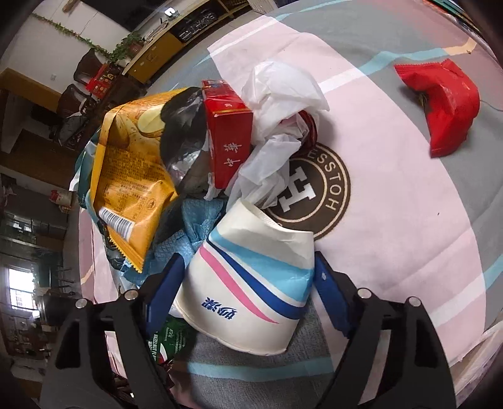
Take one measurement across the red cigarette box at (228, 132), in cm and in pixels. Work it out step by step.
Actual size ≈ 2.3 cm
Edges: (208, 135), (251, 130)
Apparent size = √((251 − 208)² + (135 − 130)²) = 43 px
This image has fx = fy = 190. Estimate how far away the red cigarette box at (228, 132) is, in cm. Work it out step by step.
Distance = focal length × actual size ÷ apparent size = 190 × 2.3 ÷ 43 = 10.2 cm
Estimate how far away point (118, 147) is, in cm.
10.1
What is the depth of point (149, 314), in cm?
6.3
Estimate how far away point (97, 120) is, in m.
1.599
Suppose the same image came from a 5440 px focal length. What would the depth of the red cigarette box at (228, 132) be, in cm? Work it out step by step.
Distance = focal length × actual size ÷ apparent size = 5440 × 2.3 ÷ 43 = 291.0 cm
